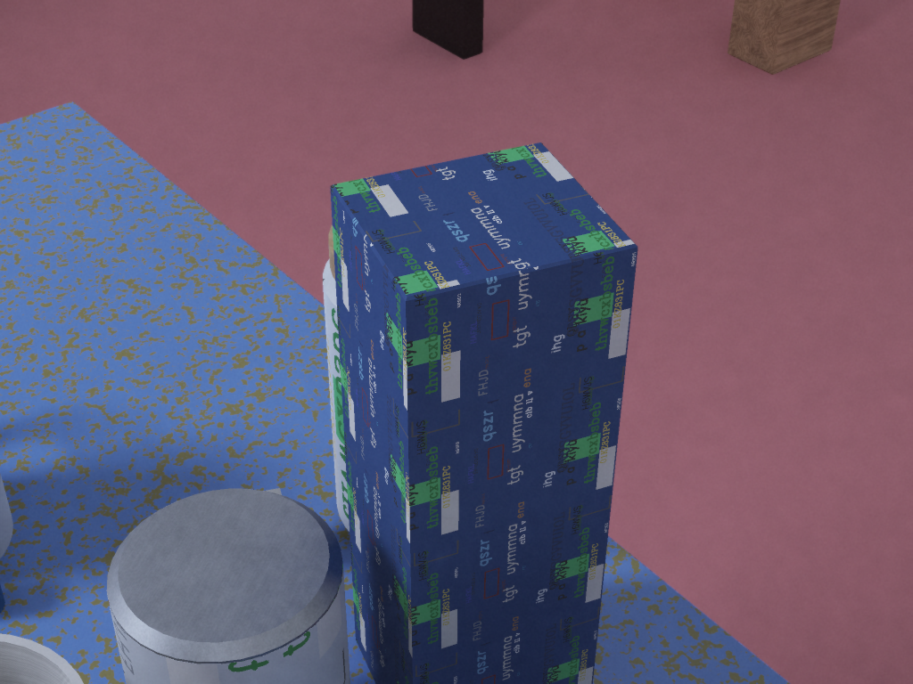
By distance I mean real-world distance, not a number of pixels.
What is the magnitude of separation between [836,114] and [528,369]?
8.065 ft

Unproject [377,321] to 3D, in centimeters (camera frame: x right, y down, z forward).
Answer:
(-2.3, -0.6, 40.9)

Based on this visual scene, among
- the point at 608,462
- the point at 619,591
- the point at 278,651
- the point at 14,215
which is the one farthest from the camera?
the point at 14,215

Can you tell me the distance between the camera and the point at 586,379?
1.387 ft

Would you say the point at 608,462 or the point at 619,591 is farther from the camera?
the point at 619,591

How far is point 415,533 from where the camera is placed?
433 millimetres

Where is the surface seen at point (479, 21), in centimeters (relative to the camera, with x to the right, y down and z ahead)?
(4.7, -66.0, 286.3)

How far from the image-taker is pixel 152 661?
41.8 centimetres

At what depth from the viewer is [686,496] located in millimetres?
1864

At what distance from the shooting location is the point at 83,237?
0.783m

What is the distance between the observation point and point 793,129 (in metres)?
2.667

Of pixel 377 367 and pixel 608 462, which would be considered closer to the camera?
pixel 377 367

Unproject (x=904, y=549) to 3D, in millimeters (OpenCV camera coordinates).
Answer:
(577, 267, 1790)

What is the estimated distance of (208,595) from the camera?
16.79 inches

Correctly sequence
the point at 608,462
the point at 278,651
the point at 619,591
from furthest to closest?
1. the point at 619,591
2. the point at 608,462
3. the point at 278,651

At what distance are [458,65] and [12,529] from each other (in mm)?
2374

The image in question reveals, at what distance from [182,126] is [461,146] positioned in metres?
0.539

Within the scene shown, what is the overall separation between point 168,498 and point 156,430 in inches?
1.86

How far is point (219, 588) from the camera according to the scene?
1.407 feet

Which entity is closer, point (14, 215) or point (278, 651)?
point (278, 651)

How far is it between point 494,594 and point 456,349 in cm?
10.9

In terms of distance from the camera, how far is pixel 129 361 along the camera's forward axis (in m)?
0.695

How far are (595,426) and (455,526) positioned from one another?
0.178 feet
